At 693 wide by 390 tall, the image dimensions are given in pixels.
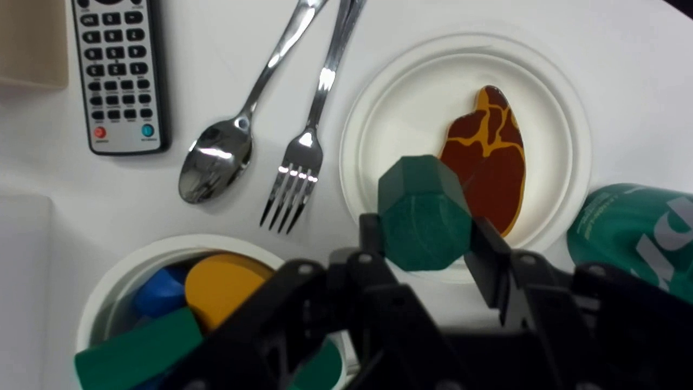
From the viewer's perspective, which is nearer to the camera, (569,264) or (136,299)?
(136,299)

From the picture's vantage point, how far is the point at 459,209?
0.509 ft

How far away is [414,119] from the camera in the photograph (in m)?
0.25

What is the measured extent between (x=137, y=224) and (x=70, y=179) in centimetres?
5.6

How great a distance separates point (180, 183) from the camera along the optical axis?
0.806ft

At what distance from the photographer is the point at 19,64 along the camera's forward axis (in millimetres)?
230

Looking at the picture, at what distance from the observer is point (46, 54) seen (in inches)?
9.80

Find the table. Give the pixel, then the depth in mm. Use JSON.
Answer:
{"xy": [208, 70], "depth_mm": 257}

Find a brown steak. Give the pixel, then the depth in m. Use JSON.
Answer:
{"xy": [487, 162], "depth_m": 0.239}

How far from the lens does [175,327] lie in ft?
0.74

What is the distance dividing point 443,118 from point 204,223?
0.568 ft

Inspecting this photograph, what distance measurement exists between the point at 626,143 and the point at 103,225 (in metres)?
0.35

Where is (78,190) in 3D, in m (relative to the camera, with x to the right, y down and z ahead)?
(-0.187, -0.004, 0.275)

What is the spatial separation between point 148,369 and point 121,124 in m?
0.14

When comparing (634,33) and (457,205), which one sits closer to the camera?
(457,205)

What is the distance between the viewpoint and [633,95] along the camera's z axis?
0.787ft

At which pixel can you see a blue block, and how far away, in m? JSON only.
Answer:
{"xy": [162, 292], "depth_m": 0.232}

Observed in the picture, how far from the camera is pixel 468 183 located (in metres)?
0.24

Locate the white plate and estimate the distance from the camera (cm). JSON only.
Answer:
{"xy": [400, 109], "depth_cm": 24.8}

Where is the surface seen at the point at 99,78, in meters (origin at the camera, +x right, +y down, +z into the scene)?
(-0.153, -0.072, 0.243)

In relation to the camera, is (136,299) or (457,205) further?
(136,299)
